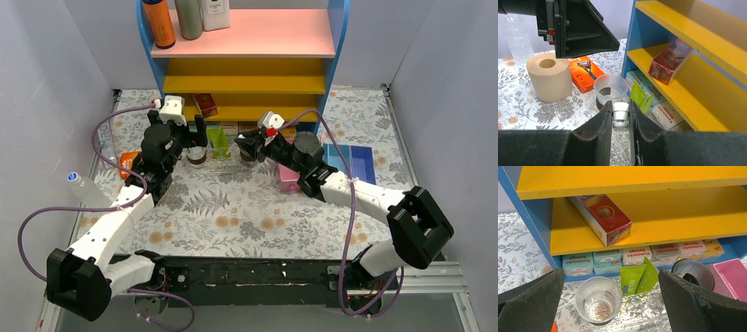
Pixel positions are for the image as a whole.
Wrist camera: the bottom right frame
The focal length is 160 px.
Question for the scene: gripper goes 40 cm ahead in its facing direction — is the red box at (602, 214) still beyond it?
No
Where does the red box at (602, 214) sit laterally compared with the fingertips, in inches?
Left 0.8 in
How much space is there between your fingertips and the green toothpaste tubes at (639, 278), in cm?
16.6 cm
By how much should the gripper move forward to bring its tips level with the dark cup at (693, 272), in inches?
4.4 in
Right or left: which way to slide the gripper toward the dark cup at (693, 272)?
Right
